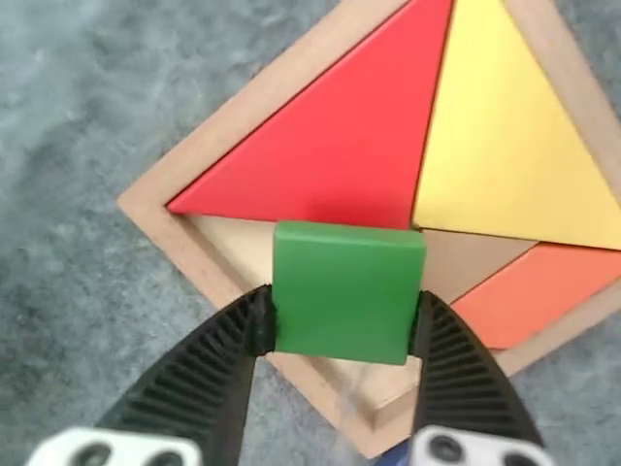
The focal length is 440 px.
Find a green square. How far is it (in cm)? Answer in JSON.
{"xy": [345, 288], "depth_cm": 11.4}
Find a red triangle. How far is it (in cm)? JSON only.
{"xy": [335, 157], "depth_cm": 12.1}
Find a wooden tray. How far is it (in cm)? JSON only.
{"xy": [216, 252], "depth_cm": 13.5}
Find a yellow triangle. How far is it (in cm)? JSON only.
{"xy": [509, 170], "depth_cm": 12.2}
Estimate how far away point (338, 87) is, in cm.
11.6
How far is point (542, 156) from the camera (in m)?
0.121
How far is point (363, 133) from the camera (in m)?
0.119
